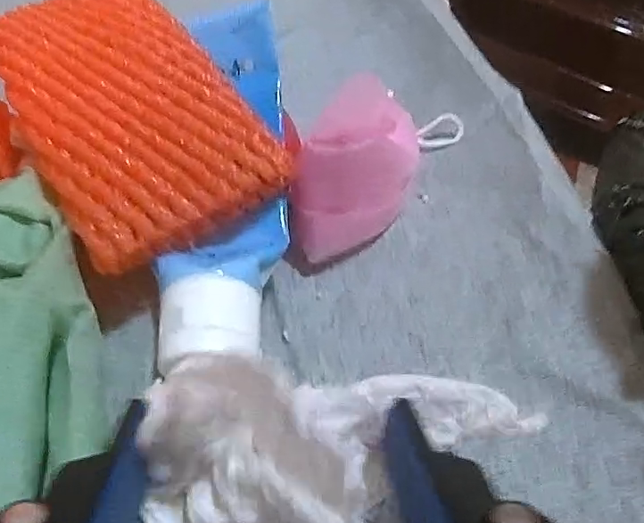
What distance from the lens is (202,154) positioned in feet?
0.503

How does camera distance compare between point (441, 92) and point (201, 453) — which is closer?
point (201, 453)

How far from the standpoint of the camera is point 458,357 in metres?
0.162

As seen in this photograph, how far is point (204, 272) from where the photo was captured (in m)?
0.146

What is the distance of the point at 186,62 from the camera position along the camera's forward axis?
0.168 metres

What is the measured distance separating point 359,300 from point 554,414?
0.072 metres

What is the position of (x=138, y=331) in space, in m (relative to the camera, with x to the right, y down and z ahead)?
(-0.056, 0.022, 0.161)

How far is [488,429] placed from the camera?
138 millimetres

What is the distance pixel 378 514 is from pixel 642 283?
0.383ft

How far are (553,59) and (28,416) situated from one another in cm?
126.9

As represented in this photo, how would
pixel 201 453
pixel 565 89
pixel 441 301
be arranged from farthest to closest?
1. pixel 565 89
2. pixel 441 301
3. pixel 201 453

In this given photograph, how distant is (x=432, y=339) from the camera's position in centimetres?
16.7

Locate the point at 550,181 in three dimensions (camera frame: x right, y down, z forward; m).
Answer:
(0.092, -0.032, 0.206)

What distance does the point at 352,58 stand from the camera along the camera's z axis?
0.310 meters

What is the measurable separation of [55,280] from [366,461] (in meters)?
0.094

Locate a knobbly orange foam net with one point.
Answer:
(133, 125)

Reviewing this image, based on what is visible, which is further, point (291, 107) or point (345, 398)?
point (291, 107)

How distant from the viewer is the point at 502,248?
0.195 metres
